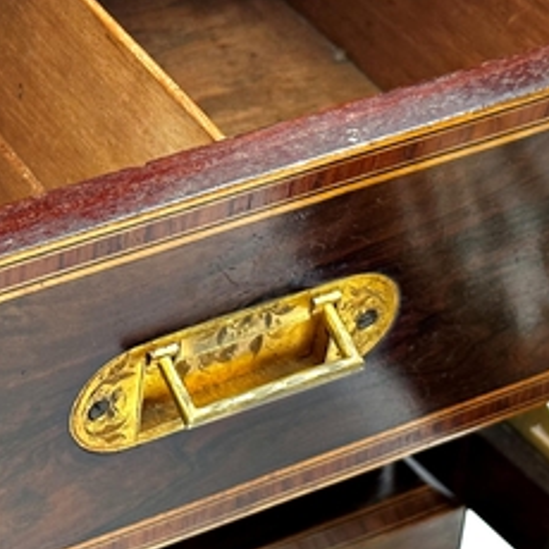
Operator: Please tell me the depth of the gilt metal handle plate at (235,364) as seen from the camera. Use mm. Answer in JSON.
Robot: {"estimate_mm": 889}
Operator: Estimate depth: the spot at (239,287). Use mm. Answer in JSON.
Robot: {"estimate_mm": 870}
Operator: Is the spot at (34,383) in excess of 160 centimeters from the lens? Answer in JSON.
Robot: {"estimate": false}
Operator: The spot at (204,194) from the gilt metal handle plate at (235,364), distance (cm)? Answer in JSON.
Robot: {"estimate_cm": 6.4}
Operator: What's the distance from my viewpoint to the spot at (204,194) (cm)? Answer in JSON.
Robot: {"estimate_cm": 84.2}
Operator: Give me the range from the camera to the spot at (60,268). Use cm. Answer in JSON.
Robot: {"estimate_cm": 83.3}
